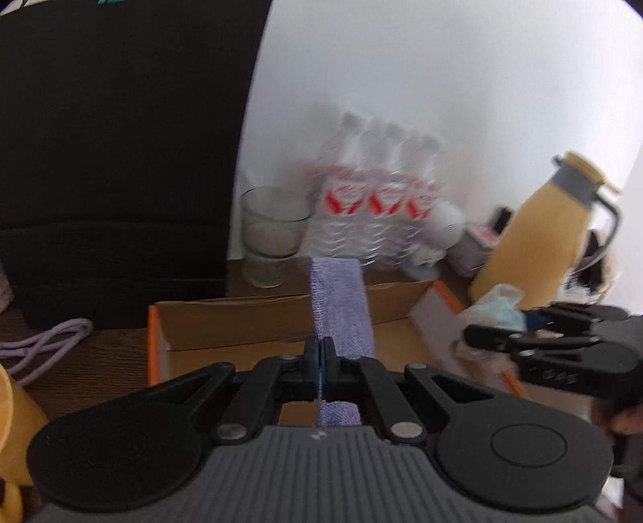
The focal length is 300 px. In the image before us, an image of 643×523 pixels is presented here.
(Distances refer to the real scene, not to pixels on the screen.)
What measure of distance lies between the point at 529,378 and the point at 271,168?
34.2 centimetres

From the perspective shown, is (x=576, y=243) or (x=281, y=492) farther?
(x=576, y=243)

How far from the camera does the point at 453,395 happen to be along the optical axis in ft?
0.26

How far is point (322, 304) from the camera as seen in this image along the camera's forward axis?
0.587 feet

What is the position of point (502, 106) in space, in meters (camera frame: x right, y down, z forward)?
(0.309, -0.278, 0.385)

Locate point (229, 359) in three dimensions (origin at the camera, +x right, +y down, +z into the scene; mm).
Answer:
(-91, 89, 283)

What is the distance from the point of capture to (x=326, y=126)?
33.6cm

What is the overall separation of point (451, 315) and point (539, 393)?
22.7 centimetres

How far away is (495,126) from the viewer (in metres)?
0.41

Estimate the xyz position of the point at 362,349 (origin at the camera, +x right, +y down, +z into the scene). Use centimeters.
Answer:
(2.5, 4.6, 17.0)

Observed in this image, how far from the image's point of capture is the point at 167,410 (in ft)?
0.20

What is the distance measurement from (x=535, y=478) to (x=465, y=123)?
484 millimetres

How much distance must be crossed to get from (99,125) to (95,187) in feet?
0.17

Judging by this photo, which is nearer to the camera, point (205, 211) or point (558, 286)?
point (205, 211)

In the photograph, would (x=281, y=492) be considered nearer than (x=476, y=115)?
Yes

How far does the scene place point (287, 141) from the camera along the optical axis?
336 mm

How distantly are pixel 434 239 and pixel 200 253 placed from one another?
0.35 m

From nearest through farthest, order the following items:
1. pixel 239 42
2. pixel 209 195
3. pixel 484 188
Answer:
pixel 239 42 → pixel 209 195 → pixel 484 188

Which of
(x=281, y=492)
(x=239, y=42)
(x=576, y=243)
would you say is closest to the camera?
(x=281, y=492)

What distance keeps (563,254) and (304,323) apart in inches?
15.24

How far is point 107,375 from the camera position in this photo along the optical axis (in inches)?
8.72

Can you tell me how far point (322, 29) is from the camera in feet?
0.82

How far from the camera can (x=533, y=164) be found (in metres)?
0.51
